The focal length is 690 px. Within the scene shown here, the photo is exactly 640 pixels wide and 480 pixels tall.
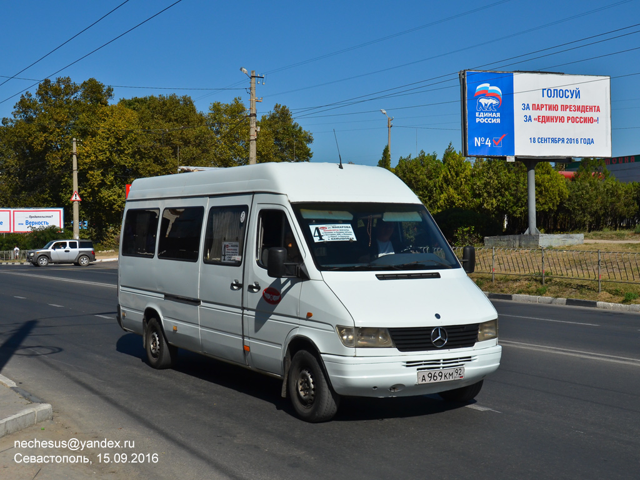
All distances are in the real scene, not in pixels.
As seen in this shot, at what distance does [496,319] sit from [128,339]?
7.44 m

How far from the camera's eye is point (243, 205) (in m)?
7.55

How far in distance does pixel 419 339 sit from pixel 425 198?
3682 centimetres

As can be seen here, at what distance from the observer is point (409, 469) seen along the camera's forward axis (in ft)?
16.5

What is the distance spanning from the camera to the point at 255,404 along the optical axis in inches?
282

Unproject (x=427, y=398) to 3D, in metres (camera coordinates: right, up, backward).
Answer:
(1.14, -1.67, -7.27)

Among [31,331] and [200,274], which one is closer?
[200,274]

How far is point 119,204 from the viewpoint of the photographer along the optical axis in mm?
63031

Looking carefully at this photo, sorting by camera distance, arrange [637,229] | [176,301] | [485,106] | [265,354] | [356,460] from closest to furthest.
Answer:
[356,460]
[265,354]
[176,301]
[485,106]
[637,229]

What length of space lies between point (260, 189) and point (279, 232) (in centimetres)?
62

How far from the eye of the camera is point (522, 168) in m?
41.5

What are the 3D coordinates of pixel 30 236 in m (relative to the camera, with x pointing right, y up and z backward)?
(-24.56, 0.29, -58.38)

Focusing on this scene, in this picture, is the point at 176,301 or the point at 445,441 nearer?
the point at 445,441

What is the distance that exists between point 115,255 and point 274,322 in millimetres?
51948

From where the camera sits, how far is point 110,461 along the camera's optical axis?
17.5 ft

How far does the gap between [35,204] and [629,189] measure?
195 ft

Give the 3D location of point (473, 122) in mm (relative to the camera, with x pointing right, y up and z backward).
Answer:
(6507, 4996, -29203)

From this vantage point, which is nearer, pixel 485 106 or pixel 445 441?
pixel 445 441

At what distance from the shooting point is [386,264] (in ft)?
21.7

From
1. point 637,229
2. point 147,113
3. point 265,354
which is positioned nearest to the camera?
point 265,354

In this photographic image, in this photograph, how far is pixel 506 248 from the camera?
26.0m

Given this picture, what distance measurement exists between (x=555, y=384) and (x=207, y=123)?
69.4 meters

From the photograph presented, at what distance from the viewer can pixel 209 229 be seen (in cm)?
812
